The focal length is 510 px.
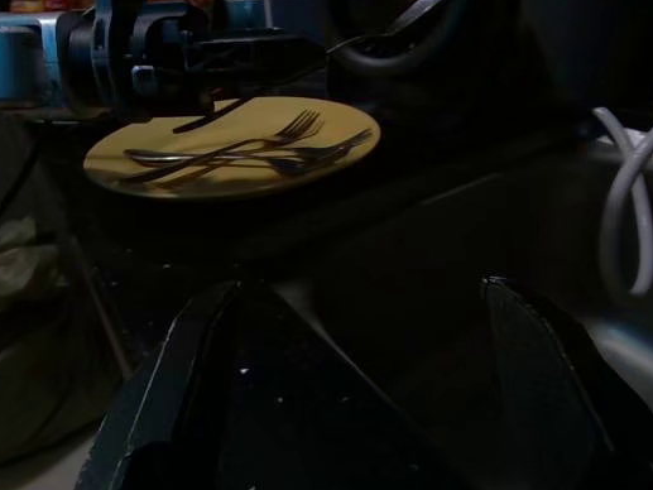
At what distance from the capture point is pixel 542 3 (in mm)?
444

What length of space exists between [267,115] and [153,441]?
41.0cm

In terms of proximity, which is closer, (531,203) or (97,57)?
(97,57)

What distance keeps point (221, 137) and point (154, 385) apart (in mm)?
370

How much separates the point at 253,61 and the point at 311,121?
16.3cm

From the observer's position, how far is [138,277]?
0.872ft

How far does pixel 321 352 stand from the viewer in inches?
8.33

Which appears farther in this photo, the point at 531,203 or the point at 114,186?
the point at 531,203

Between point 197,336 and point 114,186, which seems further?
point 114,186

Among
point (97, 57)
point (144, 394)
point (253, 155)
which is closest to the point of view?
point (144, 394)

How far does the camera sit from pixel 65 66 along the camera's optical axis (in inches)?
10.88

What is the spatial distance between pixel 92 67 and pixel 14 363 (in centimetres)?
102.4

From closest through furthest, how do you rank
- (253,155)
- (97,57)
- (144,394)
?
(144,394) → (97,57) → (253,155)

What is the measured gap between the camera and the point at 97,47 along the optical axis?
265mm

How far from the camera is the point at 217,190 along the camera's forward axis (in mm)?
318

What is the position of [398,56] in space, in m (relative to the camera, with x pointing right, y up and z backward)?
(0.060, 0.159, -0.414)

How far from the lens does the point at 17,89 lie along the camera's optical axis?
27.6cm

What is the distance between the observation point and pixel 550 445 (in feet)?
0.261

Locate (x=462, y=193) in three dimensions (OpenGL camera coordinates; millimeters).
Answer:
(113, 44, -418)

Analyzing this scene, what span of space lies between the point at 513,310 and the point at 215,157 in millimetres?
323

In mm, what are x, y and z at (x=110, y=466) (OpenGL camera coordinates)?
(-27, -28, -66)

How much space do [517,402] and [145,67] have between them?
249 mm

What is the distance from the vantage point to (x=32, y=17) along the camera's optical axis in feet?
0.929
